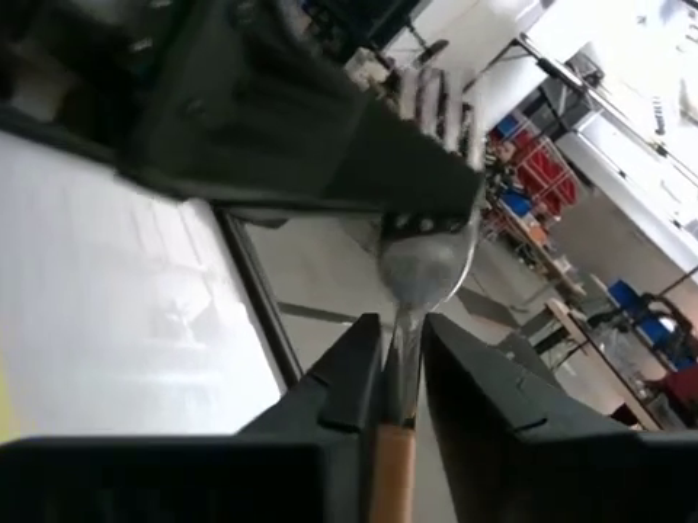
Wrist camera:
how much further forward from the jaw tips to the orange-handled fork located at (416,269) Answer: The orange-handled fork located at (416,269) is 0.005m ahead.
